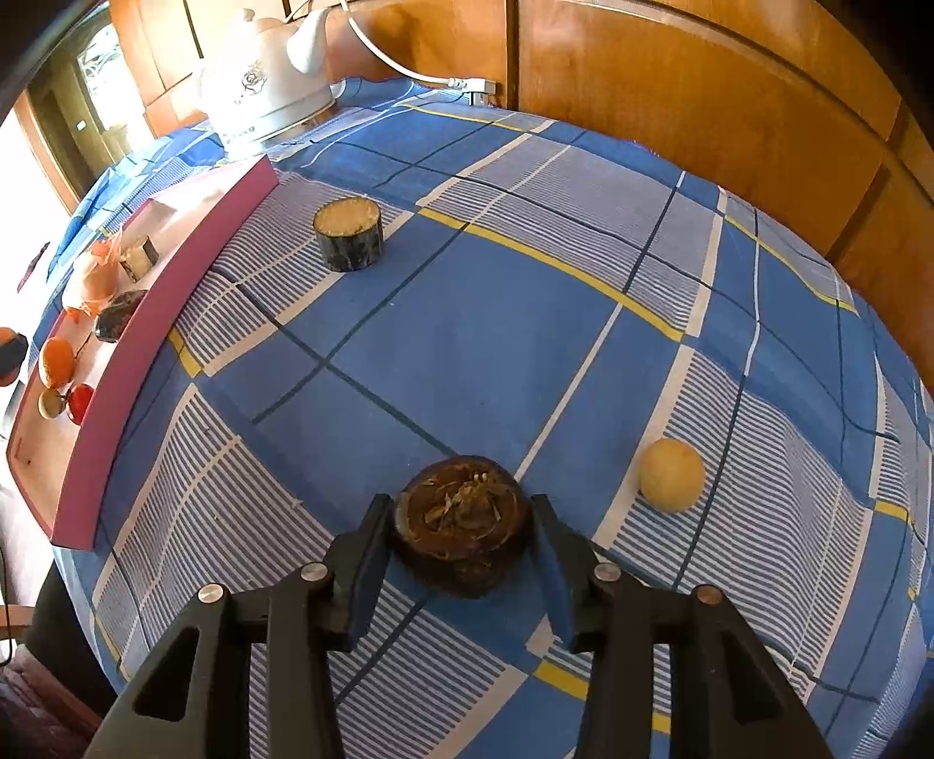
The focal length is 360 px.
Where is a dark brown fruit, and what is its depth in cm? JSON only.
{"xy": [462, 515], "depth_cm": 9.9}
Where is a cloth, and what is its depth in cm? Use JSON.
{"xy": [565, 301], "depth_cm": 15.9}
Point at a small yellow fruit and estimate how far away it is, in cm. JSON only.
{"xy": [669, 465], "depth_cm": 10.8}
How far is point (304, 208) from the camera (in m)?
0.200
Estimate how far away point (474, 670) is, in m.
0.096
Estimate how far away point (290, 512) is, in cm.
12.1
